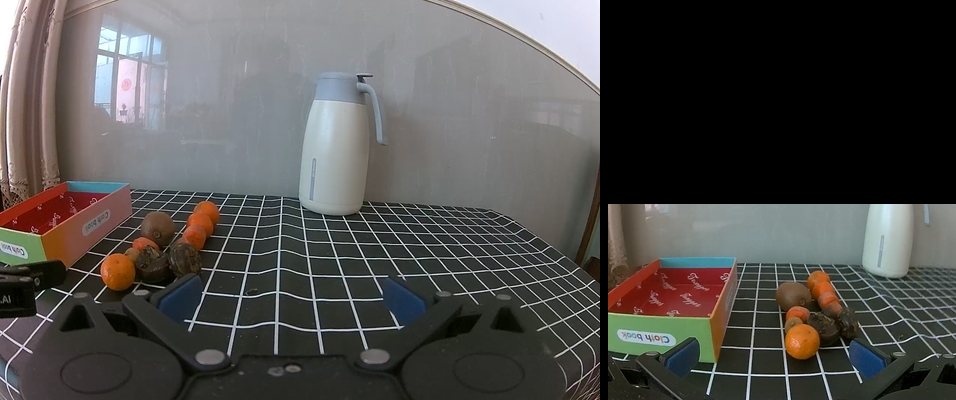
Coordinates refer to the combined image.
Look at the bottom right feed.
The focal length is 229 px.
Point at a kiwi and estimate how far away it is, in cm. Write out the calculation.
Location: (793, 296)
Edges: (775, 299), (809, 291)
Size in pixels = √((809 − 775)² + (299 − 291)²) = 35 px
True size ≈ 5.4 cm
Depth = focal length × true size ÷ size in pixels = 229 × 5.4 ÷ 35 = 35.3 cm
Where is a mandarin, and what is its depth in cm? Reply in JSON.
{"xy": [802, 342], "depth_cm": 24.0}
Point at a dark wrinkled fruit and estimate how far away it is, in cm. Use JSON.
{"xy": [823, 329], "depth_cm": 27.5}
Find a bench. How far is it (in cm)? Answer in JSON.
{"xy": [928, 294], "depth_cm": 43.3}
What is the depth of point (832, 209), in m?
0.591
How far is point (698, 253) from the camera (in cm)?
63.2
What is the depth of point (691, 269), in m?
0.440
